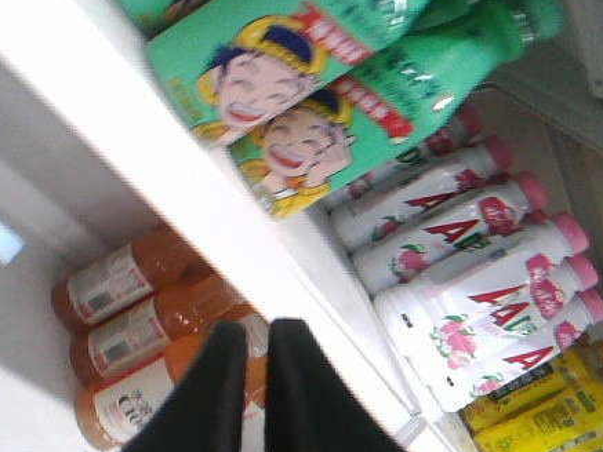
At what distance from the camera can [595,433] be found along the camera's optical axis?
0.877m

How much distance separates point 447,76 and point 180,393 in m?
0.317

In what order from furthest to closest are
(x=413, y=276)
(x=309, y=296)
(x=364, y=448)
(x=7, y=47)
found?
1. (x=413, y=276)
2. (x=309, y=296)
3. (x=7, y=47)
4. (x=364, y=448)

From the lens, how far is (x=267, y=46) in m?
0.310

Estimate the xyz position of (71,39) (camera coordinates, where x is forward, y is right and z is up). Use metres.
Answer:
(0.268, -0.093, 0.075)

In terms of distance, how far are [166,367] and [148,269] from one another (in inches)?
4.44

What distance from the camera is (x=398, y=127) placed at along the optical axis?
38.2cm

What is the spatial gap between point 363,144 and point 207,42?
0.380ft

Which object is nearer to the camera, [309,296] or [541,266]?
[309,296]

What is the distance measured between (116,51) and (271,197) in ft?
0.456

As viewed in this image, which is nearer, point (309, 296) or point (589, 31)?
point (309, 296)

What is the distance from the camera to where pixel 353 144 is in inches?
15.18

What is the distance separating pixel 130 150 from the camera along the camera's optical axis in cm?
30.2

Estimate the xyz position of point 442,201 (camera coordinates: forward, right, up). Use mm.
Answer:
(696, 141, 24)

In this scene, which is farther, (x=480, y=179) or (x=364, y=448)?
(x=480, y=179)

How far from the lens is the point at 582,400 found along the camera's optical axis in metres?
0.879

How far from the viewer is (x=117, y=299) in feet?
2.314

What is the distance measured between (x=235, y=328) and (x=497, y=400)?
0.841m

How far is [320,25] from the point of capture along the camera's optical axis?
307mm

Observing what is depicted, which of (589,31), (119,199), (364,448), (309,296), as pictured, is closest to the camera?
(364,448)

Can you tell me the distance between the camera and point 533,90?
62.7cm

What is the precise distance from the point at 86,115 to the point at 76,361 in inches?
18.86

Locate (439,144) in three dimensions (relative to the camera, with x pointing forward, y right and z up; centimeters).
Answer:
(71.0, 14.1, 8.4)
